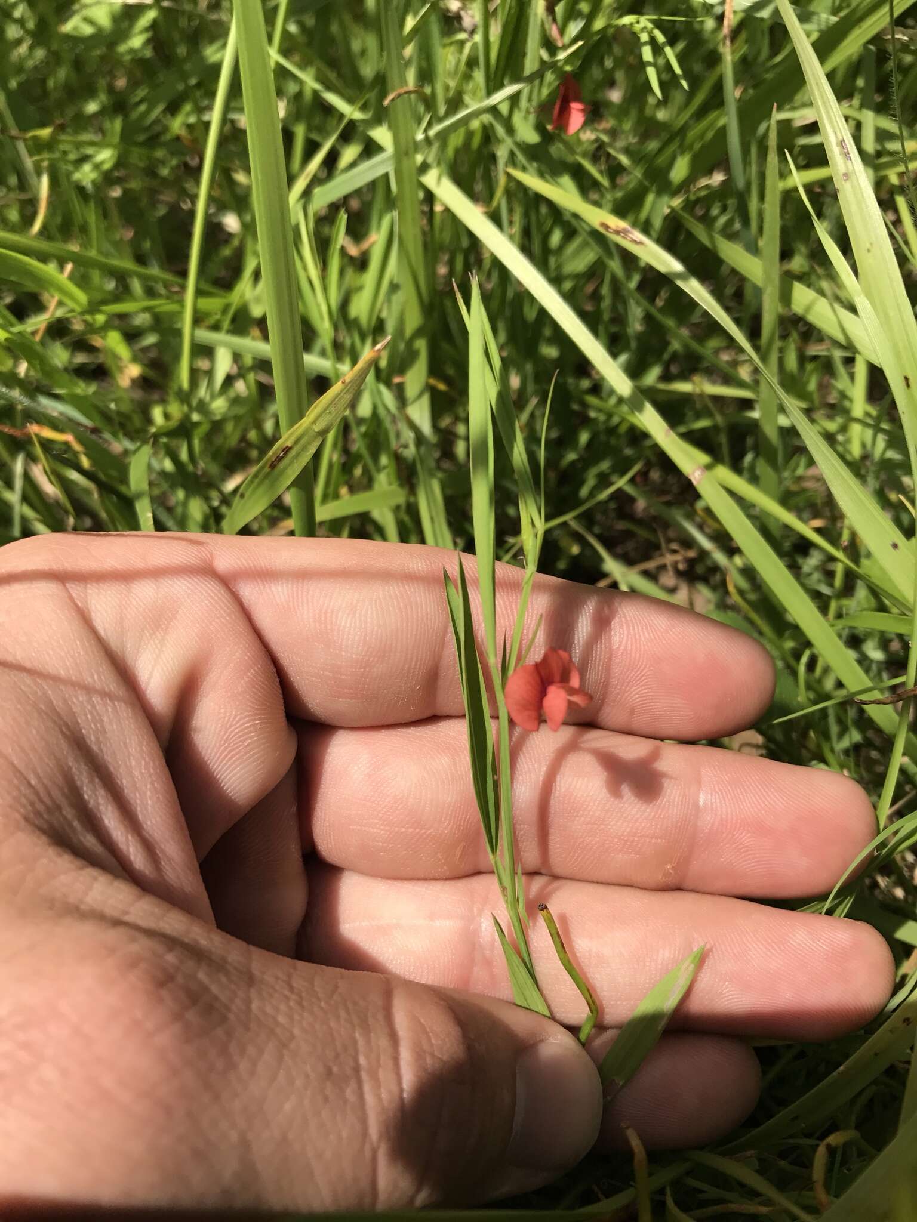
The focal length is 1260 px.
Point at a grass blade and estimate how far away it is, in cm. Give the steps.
Position in the image: (668, 444)
Endpoints: (438, 170), (893, 732)
Span in pixels = sqrt((893 - 438)^2 + (732 - 170)^2) = 723 px
Physical span: about 10.5 cm
Distance from the camera = focal length * physical span / span in pixels = 1260 * 10.5 / 723 = 18.3 cm
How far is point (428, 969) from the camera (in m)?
0.200
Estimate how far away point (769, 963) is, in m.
0.194
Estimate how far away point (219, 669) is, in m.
0.189
